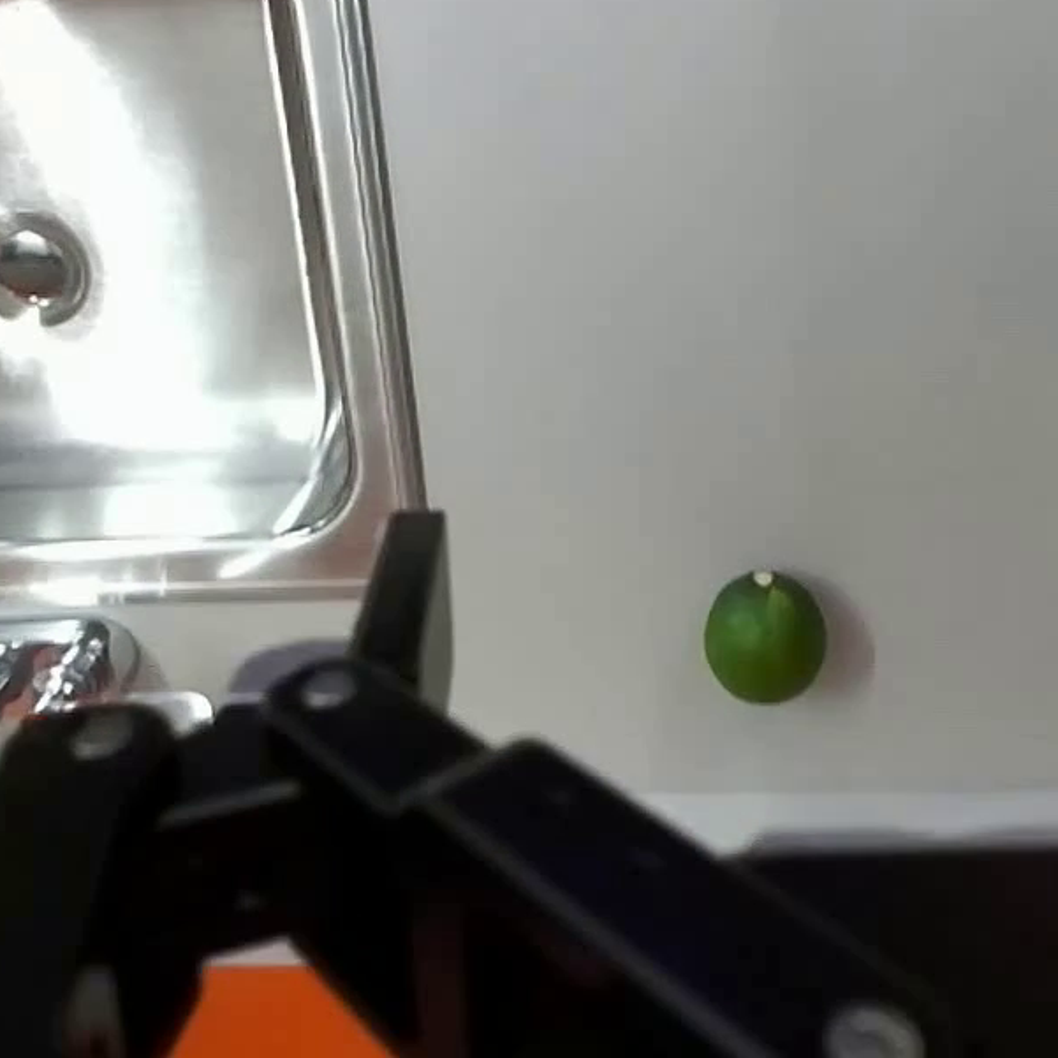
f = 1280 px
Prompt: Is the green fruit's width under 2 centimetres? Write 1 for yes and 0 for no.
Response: 0

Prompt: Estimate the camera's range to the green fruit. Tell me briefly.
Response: The camera depth at the green fruit is 61.1 centimetres.

